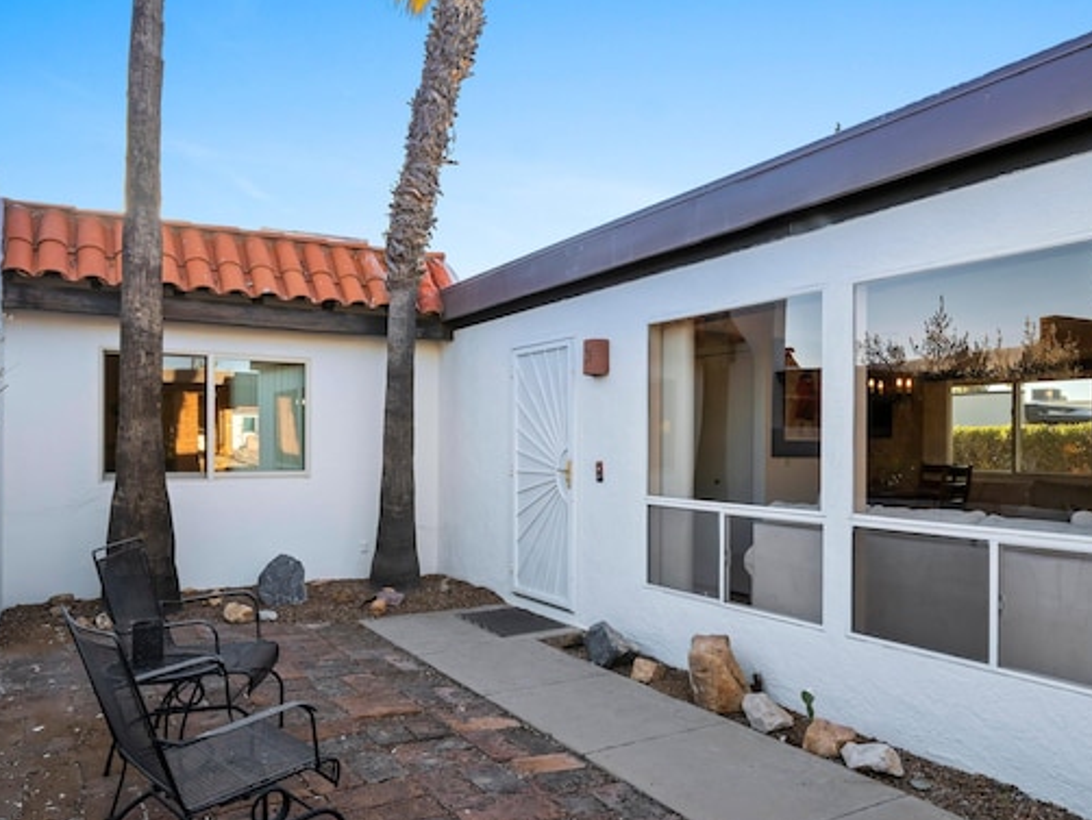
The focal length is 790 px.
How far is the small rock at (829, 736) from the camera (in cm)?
425.0
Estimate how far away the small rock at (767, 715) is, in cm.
457.8
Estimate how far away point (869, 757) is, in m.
3.965
